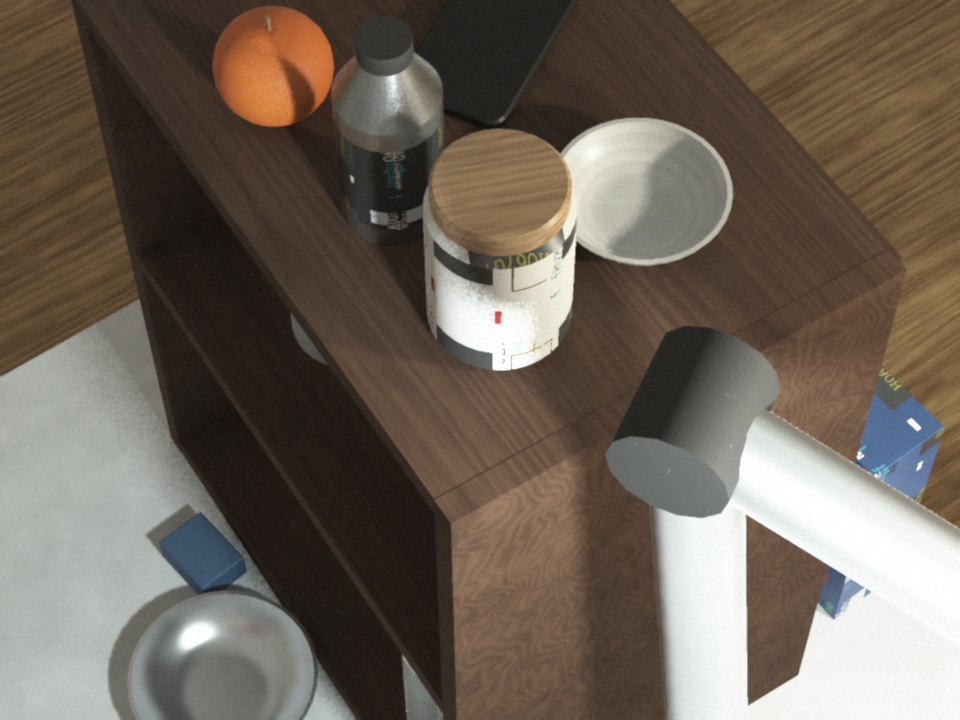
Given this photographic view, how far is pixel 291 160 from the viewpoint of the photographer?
130.5 centimetres

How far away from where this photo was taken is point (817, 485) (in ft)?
3.347

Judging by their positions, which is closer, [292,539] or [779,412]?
[779,412]

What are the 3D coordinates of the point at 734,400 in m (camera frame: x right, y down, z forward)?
(0.114, 0.018, 1.014)

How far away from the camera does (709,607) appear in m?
1.132

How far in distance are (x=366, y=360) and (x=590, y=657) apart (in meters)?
0.305

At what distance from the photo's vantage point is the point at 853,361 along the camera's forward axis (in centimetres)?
131.5

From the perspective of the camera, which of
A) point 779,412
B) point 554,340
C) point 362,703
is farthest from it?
point 362,703

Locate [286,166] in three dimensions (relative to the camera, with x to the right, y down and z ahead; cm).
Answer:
(-11.1, -11.1, 130.2)

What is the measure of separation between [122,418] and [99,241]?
89.3 cm

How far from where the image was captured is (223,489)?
177.3 centimetres

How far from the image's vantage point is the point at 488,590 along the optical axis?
1.264 metres

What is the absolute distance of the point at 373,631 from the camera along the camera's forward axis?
1.706m

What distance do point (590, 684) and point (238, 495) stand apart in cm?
41.3

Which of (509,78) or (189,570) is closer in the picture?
(509,78)

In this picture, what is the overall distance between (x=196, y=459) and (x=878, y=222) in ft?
3.846

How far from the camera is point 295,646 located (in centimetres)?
169.7
